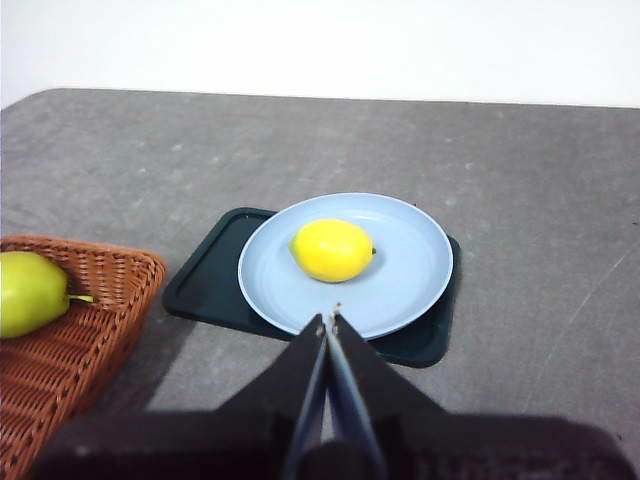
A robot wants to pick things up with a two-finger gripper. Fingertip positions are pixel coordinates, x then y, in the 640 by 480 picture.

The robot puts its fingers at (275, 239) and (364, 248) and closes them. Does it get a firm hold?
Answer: No

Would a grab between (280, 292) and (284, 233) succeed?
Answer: No

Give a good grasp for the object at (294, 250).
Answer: [[284, 255], [380, 258]]

